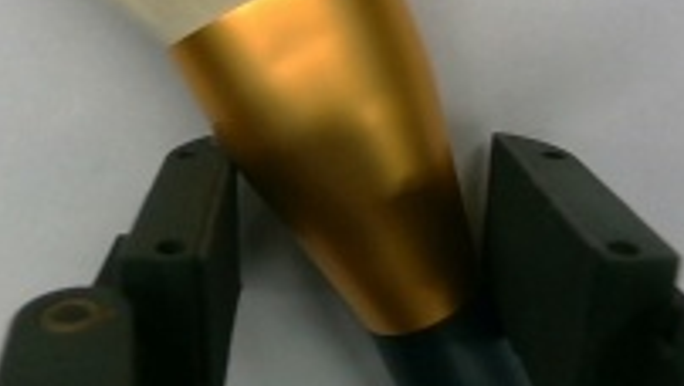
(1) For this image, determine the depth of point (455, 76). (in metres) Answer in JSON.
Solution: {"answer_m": 0.108}
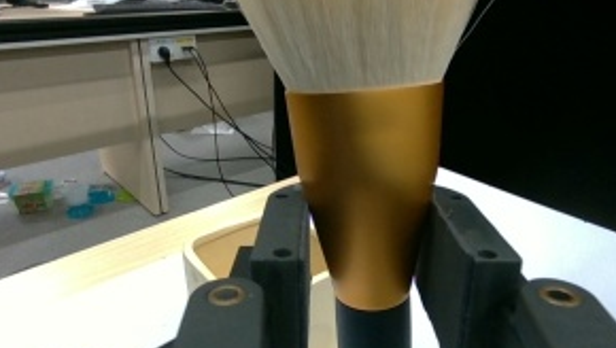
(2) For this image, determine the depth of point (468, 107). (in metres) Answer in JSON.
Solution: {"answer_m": 1.205}
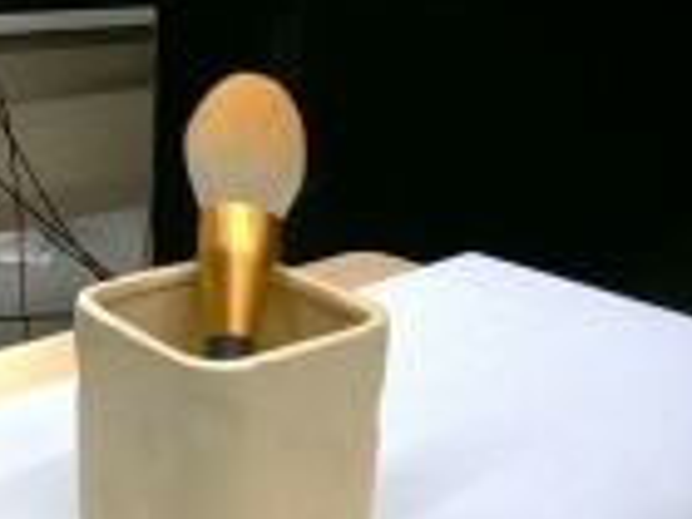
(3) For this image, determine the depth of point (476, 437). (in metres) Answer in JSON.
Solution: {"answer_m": 0.502}
